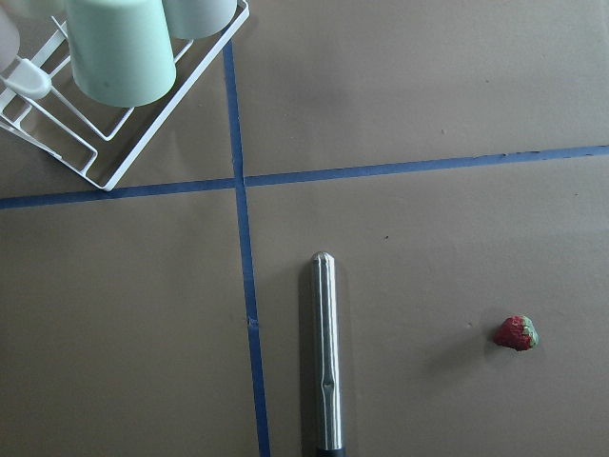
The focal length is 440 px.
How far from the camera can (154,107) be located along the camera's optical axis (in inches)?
16.54

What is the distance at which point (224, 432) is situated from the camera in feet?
1.304

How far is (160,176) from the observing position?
41.6cm

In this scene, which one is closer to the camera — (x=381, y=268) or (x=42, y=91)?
(x=42, y=91)

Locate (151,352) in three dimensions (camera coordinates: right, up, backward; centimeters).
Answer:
(-13.9, -11.0, -40.0)

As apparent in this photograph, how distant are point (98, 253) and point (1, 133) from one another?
0.480 ft

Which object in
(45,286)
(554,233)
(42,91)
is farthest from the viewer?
(554,233)

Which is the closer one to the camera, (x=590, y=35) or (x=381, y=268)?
(x=381, y=268)

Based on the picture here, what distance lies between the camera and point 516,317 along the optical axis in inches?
15.97

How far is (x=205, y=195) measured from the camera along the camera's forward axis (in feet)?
1.370

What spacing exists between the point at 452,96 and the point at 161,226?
12.26 inches

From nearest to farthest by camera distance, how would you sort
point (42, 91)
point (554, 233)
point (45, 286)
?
1. point (42, 91)
2. point (45, 286)
3. point (554, 233)

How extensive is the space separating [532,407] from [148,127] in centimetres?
44.9

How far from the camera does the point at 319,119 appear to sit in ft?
1.418

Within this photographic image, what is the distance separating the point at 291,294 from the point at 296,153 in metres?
0.135

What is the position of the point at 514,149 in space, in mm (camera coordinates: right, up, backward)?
(209, 82, -442)

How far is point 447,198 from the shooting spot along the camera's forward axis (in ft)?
1.419

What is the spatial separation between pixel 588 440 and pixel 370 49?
0.433 m

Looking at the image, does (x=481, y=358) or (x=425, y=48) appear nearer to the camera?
(x=481, y=358)

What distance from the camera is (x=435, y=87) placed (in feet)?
1.453

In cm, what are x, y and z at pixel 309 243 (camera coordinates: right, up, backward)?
(0.4, -1.1, -41.9)

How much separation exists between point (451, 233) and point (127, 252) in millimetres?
307

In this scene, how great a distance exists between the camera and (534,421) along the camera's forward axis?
416 millimetres
